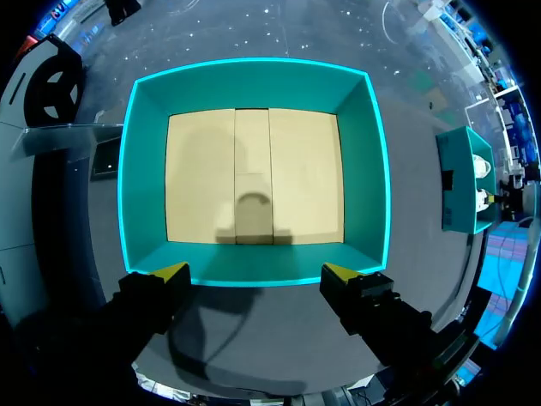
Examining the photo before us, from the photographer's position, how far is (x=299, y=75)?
22.4cm

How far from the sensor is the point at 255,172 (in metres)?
0.33

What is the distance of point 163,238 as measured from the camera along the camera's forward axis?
0.990ft

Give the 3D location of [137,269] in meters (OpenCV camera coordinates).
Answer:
(-0.184, 0.093, 0.190)

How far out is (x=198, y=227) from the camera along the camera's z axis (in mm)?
321

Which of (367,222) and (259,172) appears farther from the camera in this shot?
(259,172)

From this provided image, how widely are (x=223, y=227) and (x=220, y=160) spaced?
0.400ft

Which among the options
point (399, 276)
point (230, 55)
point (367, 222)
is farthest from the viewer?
point (399, 276)

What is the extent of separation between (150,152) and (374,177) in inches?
14.33

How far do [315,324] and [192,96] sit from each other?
1.786 feet

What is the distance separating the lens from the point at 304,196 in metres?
0.33

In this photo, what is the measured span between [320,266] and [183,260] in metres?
0.20

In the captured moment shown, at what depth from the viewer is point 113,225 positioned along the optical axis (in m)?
0.31

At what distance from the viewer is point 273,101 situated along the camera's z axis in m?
0.30

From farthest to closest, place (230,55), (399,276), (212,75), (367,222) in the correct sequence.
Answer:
(399,276)
(230,55)
(367,222)
(212,75)

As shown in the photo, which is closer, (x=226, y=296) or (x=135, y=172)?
(x=135, y=172)

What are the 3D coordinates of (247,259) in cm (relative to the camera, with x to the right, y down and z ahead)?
(-3.4, 8.4, 25.9)

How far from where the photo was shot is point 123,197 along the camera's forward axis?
18.8 centimetres

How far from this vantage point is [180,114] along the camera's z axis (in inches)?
12.25

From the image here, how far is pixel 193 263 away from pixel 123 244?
109 mm

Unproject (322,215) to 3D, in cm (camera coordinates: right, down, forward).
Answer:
(10.0, 2.3, 33.6)

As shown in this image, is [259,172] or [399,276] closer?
[259,172]

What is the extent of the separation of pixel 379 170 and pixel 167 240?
0.39 m
